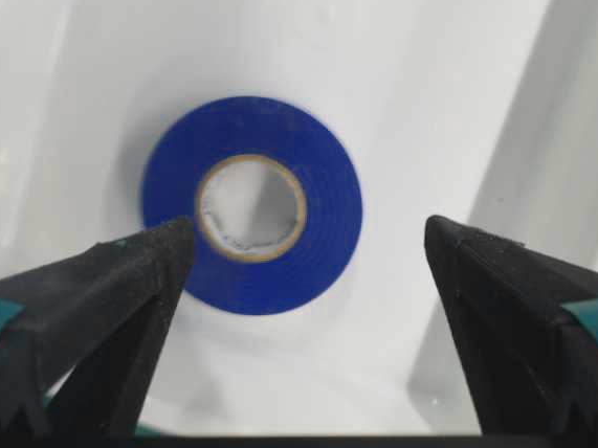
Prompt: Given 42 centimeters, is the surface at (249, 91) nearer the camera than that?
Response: Yep.

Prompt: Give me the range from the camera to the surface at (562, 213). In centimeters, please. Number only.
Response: 22.3

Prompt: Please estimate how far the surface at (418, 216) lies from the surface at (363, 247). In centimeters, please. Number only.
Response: 2.3

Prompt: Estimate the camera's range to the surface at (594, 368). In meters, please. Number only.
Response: 0.088

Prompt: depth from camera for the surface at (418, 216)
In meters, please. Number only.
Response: 0.241

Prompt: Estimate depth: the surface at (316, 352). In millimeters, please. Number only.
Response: 250

